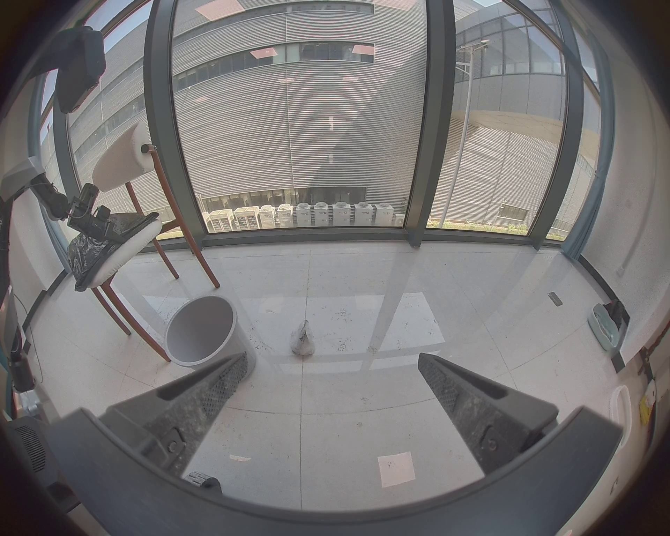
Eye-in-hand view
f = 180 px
Compute the depth of the spot at pixel (281, 224) in camera coordinates. Measure in inches. Digits only. 45.5
Say the depth of the spot at pixel (399, 239). Measure in inches. Digits only. 46.0
how far is it the spot at pixel (269, 301) to the spot at pixel (430, 177)
Measure in inches. Digits only. 39.9
What distance separates the spot at pixel (468, 195) from the spot at pixel (293, 252) (inches)? Digits only. 49.5
Depth of the spot at pixel (433, 115) from the viewer (inches)? Digits only. 25.8
How far does the camera sit from the spot at pixel (468, 195) (inches)? Digits only. 40.9
How far into the scene is the spot at pixel (293, 252), counting from the camera (inches)? Digits only. 41.9
Between the spot at pixel (399, 239) and the spot at pixel (433, 115), how far is it (inches)? Digits only. 29.9
